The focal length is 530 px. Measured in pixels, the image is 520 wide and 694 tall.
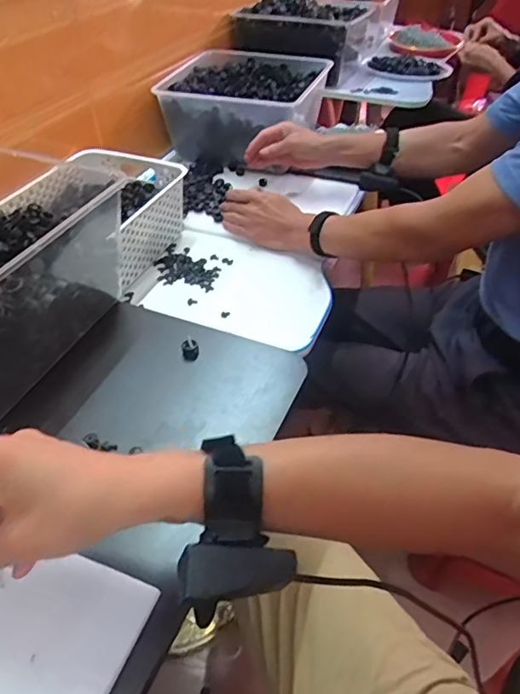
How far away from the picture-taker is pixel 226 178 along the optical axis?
110.2 cm

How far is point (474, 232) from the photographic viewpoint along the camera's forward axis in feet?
2.173

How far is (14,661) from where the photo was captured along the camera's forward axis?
33.6cm

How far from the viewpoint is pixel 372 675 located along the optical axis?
0.479m

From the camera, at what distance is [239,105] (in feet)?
3.453

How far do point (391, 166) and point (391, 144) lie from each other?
1.61 inches

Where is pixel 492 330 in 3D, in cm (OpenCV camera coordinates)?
(35.4, -2.5, 81.5)

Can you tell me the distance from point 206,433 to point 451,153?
0.752 metres

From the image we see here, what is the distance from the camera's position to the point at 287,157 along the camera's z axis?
3.437 feet

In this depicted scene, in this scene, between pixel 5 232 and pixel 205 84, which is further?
pixel 205 84

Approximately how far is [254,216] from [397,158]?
1.074ft

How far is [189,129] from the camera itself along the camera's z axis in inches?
45.33

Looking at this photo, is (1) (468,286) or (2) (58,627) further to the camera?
(1) (468,286)

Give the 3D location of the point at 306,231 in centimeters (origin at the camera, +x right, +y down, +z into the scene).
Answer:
(7.7, -19.1, 88.5)

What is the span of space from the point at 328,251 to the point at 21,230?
1.439 feet

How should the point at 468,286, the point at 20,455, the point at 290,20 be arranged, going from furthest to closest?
the point at 290,20, the point at 468,286, the point at 20,455

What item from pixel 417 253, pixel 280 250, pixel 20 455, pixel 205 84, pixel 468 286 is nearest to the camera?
pixel 20 455

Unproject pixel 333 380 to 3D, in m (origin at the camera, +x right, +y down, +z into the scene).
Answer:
(0.125, 0.057, 0.904)

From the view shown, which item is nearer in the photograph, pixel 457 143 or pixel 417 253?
pixel 417 253

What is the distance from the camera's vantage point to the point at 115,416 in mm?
497

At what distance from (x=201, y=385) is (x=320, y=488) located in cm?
21.6

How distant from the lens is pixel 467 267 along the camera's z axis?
1.252 m

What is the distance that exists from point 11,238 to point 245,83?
2.812 feet
